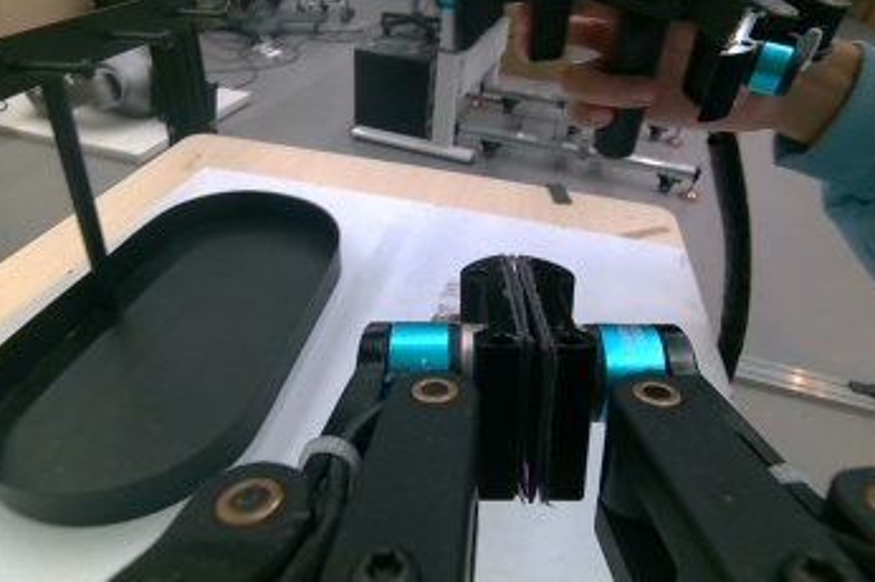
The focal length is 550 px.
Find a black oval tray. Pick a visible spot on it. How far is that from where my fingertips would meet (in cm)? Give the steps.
Where the fingertips would meet: at (504, 314), depth ≈ 11.4 cm
Black oval tray: at (120, 403), depth ≈ 33.0 cm
Forward = object depth - fingertip depth = 33.0 - 11.4 = 21.6 cm
Right of the fingertips ≈ -21.4 cm
Down from the fingertips ≈ 6.8 cm
Straight-line distance = √(forward² + right² + down²) = √(21.6² + (-21.4)² + 6.8²) = 31.2 cm
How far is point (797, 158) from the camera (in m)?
0.286
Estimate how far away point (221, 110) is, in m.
2.290
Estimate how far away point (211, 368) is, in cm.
36.0
